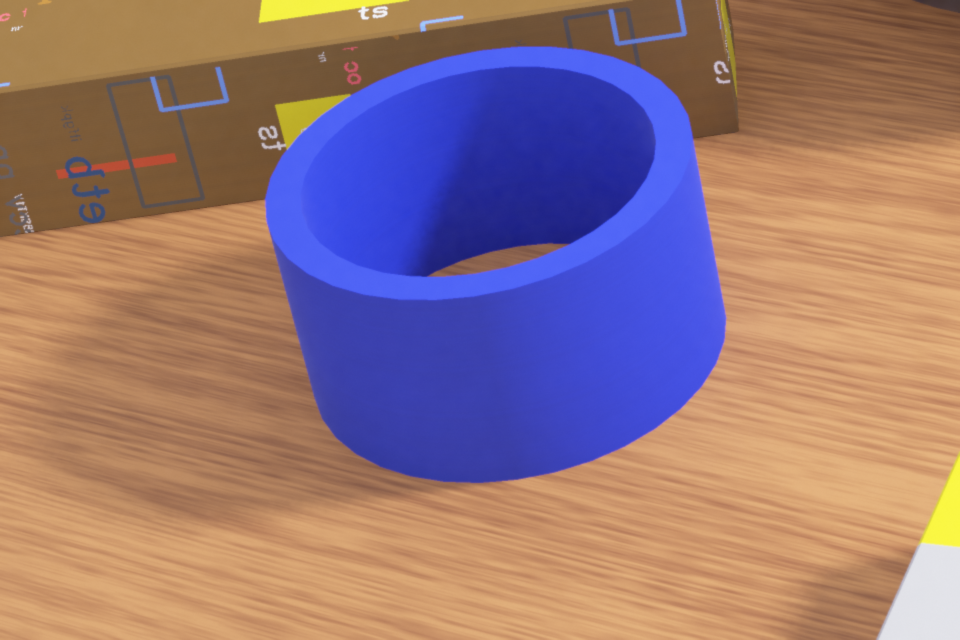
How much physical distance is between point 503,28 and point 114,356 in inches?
4.52

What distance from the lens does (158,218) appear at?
0.89 m

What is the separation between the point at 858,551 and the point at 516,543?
71mm

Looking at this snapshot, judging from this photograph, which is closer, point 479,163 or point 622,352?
point 622,352

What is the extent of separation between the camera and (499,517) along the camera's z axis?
780 mm

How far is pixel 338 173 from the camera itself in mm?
822

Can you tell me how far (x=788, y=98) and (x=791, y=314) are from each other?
8.4cm

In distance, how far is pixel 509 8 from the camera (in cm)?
85.9

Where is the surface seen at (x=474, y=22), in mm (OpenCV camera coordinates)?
(-1, -67, 859)

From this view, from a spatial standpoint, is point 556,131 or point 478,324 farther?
point 556,131

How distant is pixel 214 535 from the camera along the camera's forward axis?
31.20 inches

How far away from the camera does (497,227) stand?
85.2 cm

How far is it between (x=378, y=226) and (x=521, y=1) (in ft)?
0.21

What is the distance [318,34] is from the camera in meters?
0.87

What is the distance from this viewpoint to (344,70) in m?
0.87

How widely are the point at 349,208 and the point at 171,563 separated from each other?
0.09 meters

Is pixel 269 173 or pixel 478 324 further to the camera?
pixel 269 173

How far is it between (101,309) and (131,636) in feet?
0.39

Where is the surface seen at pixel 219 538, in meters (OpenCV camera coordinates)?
(-0.054, 0.046, 0.791)

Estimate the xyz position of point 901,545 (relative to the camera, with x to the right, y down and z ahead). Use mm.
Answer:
(83, 44, 749)

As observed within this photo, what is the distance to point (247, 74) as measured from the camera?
0.87 metres
